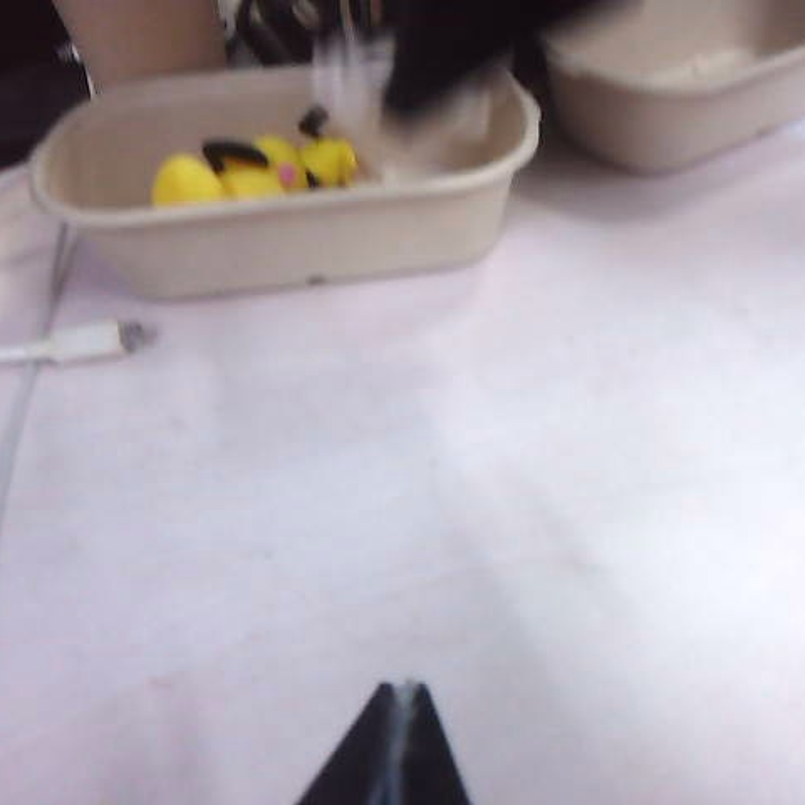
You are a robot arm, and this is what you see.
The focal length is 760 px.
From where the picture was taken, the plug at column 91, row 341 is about 27 centimetres away.
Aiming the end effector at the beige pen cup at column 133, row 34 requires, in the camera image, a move up.
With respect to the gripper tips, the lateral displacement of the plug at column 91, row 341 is 13 centimetres to the left.
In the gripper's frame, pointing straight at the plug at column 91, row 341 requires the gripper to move down.
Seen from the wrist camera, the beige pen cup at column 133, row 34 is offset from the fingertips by 14 centimetres to the left.
